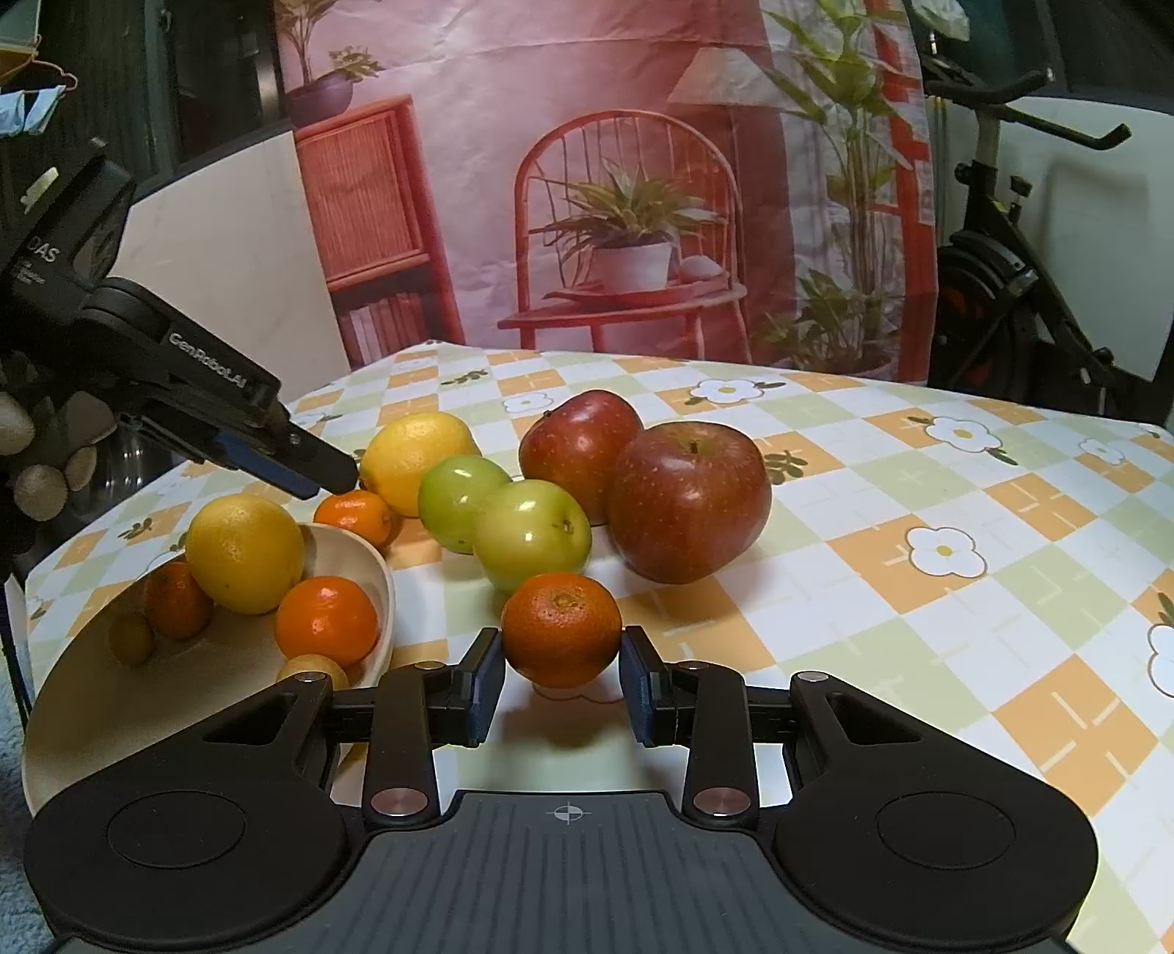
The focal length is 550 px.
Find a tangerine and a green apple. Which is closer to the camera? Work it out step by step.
Tangerine: at (560, 621), depth ≈ 13.4 cm
Green apple: at (532, 528), depth ≈ 20.3 cm
Compare the depths: 13.4 < 20.3
Answer: tangerine
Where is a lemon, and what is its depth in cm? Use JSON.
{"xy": [246, 551], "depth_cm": 21.1}
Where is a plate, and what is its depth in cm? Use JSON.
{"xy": [119, 707], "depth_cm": 18.3}
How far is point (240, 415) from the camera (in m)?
0.167
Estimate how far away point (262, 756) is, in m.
0.060
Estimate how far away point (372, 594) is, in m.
0.216
